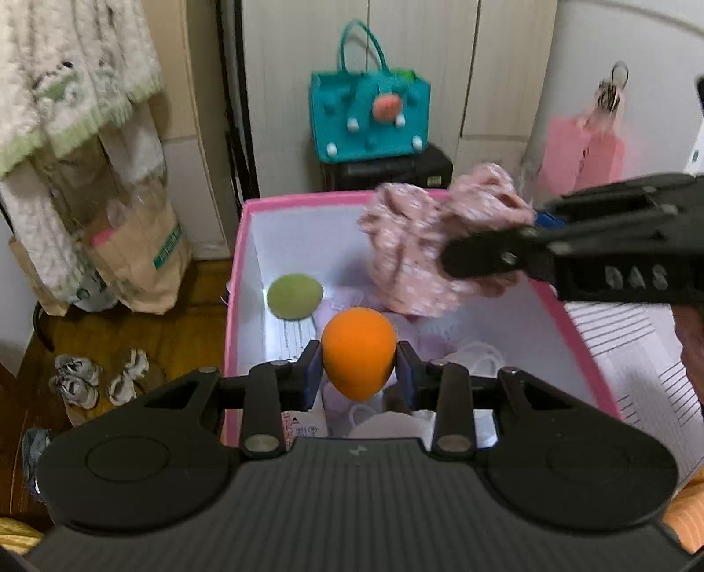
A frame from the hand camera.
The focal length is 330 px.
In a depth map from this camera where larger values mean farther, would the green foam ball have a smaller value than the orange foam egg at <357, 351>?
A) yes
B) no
B
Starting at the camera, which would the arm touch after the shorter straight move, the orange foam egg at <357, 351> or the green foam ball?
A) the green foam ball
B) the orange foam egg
B
